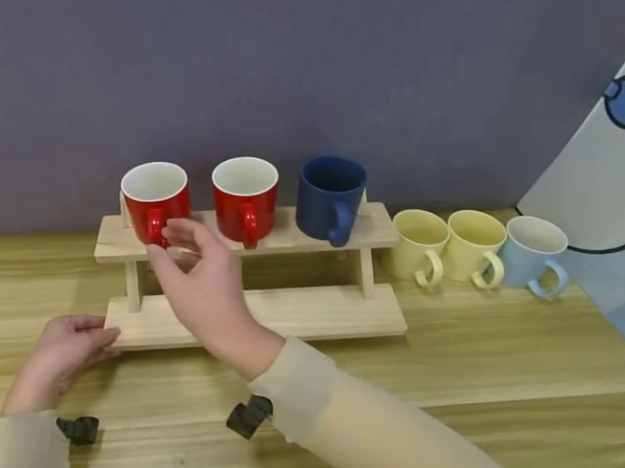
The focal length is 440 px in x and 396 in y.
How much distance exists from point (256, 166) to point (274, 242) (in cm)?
11.2

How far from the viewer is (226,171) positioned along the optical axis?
1.669ft

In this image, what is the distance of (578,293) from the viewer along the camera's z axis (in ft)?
2.437

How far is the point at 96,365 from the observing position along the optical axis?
1.825 feet

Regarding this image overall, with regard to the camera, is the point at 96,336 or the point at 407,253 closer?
the point at 96,336

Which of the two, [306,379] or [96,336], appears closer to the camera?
[306,379]

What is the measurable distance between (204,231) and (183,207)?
0.117 m

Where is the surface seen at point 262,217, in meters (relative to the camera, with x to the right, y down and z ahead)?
(-0.063, -0.023, 0.553)

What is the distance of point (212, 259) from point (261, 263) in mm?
314

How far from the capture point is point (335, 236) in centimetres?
52.8

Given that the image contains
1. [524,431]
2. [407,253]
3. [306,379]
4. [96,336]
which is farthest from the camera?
[407,253]

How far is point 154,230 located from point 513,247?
20.07 inches

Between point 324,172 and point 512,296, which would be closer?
point 324,172

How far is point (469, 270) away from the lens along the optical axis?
2.350 ft

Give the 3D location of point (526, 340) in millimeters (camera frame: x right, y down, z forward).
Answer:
(284, 159, 665)

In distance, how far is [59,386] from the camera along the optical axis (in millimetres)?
444

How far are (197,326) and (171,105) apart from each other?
292mm

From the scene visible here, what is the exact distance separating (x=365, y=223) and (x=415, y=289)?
182 millimetres

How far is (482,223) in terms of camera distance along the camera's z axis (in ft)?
2.268

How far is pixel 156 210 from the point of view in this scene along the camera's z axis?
0.478 metres

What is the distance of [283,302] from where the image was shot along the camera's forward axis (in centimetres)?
60.4

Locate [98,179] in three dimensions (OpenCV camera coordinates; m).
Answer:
(-0.306, -0.086, 0.583)

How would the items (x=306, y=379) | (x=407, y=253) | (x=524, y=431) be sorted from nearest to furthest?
(x=306, y=379), (x=524, y=431), (x=407, y=253)
